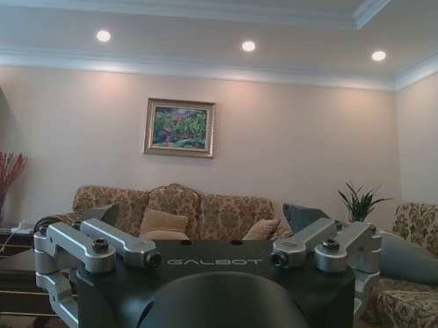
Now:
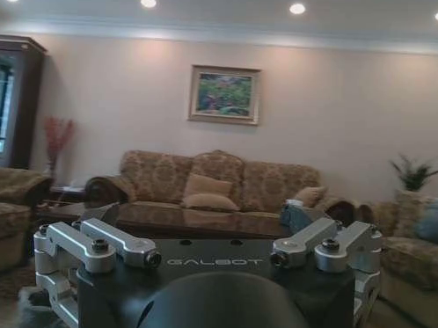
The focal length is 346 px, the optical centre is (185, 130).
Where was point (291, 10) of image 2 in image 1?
[243, 47]
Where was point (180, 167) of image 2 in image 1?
[136, 202]
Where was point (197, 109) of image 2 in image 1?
[153, 142]
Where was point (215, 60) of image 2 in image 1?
[171, 93]
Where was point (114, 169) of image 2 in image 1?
[67, 206]
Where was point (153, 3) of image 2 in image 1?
[108, 38]
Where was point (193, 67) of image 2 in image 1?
[149, 100]
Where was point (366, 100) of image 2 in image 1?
[314, 132]
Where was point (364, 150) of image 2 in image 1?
[314, 180]
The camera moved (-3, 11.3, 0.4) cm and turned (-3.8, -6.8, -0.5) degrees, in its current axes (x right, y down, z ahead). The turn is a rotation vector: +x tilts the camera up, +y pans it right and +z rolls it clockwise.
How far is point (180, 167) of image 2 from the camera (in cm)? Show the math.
Same point in image 1: (136, 202)
Lens distortion: small
With the camera's turn undone = (136, 202) rotated by (3.8, 6.8, 0.5) degrees = (177, 178)
Parallax in y = 178 − 167 = 11 px
Pixels from centre = 178 − 130 = 48 px
Depth = (focal length × move down − pixels from centre × move ahead) / parallax = (346 × 11.3 − 48 × 0.4) / 11 = (3909.8 − 19.2) / 11 = 3890.6 / 11 = 353.7 cm
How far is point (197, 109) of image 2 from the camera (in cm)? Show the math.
Same point in image 1: (153, 142)
Lens distortion: small
With the camera's turn undone = (153, 142) rotated by (3.8, 6.8, 0.5) degrees = (194, 119)
Parallax in y = 119 − 109 = 10 px
Pixels from centre = 119 − 130 = -11 px
Depth = (focal length × move down − pixels from centre × move ahead) / parallax = (346 × 11.3 − (-11) × 0.4) / 10 = (3909.8 − (-4.4)) / 10 = 3914.2 / 10 = 391.4 cm
